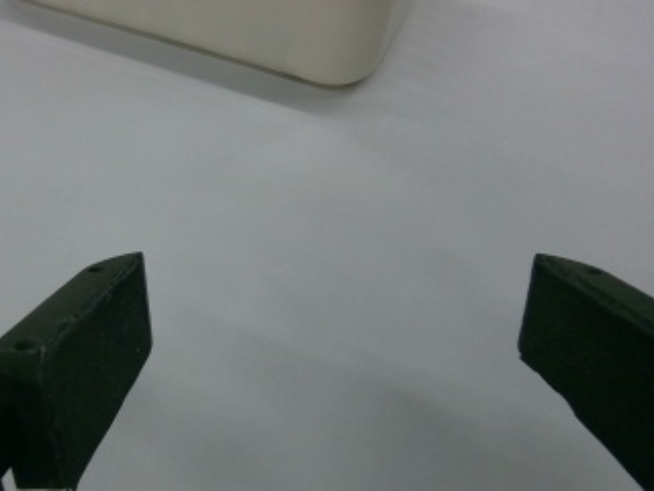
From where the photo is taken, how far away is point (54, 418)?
0.058m

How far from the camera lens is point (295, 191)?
16.9cm

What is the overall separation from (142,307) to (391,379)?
0.076 m

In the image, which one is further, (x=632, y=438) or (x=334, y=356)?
(x=334, y=356)

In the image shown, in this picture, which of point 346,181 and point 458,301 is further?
point 346,181

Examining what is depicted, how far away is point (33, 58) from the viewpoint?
0.201m

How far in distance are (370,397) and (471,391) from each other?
0.030 m

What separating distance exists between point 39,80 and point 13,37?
0.139 ft

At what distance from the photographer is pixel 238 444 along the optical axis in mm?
114

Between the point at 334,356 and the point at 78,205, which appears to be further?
the point at 78,205

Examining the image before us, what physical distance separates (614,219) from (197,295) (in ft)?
0.522

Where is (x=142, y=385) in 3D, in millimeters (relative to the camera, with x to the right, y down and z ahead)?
(-52, 39, 120)

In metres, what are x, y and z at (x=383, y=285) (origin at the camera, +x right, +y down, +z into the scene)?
(0.018, 0.013, 0.149)

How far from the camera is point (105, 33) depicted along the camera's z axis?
8.56 inches

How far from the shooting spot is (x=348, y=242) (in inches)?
6.20

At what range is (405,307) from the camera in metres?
0.145

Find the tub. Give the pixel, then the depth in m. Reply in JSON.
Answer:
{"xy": [272, 35], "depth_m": 0.186}

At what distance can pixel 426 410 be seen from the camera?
0.126 metres
